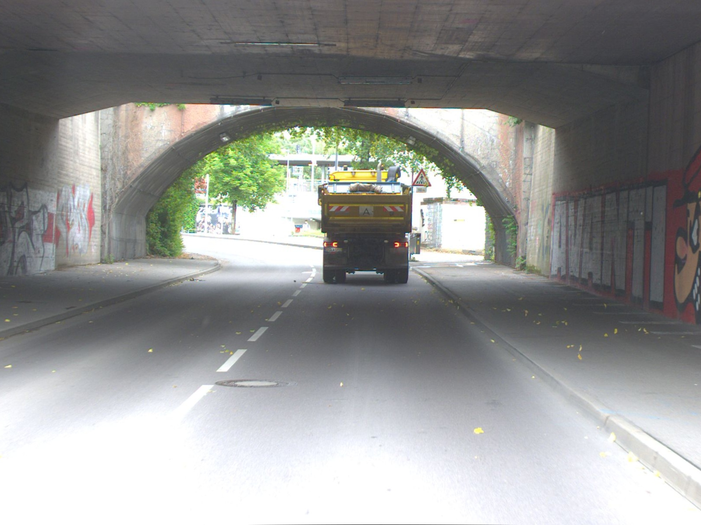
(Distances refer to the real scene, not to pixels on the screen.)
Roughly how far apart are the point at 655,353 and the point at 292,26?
8159mm

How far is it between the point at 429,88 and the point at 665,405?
74.5 ft

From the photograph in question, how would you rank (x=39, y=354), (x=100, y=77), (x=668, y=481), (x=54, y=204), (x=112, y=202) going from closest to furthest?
1. (x=668, y=481)
2. (x=39, y=354)
3. (x=100, y=77)
4. (x=54, y=204)
5. (x=112, y=202)

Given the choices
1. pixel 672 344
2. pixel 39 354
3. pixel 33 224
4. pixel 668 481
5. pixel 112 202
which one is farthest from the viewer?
pixel 112 202

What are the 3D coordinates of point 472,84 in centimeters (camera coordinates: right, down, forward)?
(275, -400, 3385)

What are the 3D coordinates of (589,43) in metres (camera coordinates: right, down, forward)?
(3.96, -3.63, 24.89)

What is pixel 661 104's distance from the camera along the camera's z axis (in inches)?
1140

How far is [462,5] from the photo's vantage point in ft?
67.7

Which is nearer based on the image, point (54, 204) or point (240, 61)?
point (240, 61)

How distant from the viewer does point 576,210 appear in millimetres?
40736

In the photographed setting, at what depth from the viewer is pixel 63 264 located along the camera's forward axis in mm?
41479

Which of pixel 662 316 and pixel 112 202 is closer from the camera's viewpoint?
pixel 662 316

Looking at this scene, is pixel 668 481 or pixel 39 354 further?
pixel 39 354

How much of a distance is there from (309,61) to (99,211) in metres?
20.1

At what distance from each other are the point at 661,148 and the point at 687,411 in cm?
1667

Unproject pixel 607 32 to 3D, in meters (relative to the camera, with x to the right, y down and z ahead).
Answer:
(4.03, -3.60, 23.52)

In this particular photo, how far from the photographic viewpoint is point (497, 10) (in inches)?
829

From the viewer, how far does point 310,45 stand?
26.2 metres

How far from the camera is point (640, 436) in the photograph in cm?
1097

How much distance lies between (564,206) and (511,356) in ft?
84.7

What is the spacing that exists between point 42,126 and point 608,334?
2027 centimetres

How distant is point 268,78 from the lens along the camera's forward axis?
33081 millimetres

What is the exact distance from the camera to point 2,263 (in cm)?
3474
